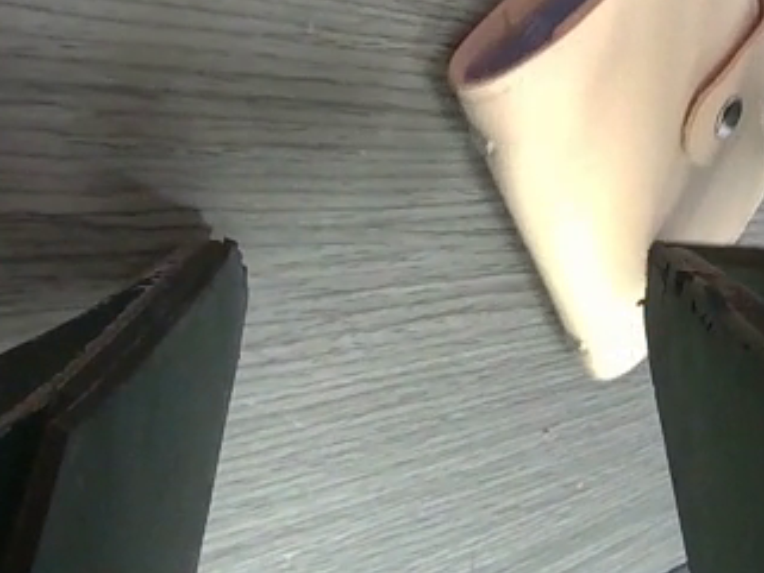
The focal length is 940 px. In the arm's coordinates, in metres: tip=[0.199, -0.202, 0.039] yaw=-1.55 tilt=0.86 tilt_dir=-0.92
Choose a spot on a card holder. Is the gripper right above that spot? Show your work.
Card holder: at (615, 84)
Where the gripper would land: (339, 208)
Error right in the picture ≈ 0.050 m
Error up in the picture ≈ 0.017 m
Picture right, in the arm's axes = (cos(yaw), sin(yaw)) = (cos(-1.55), sin(-1.55)) = (0.021, -1.000)
Picture up, in the arm's axes = (-sin(yaw), cos(yaw)) = (1.000, 0.021)
Move = error right × picture right + error up × picture up = 0.050 × (0.021, -1.000) + 0.017 × (1.000, 0.021) = (0.018, -0.050) m
Goal = tip + move = (0.199, -0.202) + (0.018, -0.050) = (0.217, -0.252) m
Length of the move = √(0.018² + (-0.050)²) = 0.053 m
Lined up (within 0.02 m)? 0.053 ≥ 0.02, so no
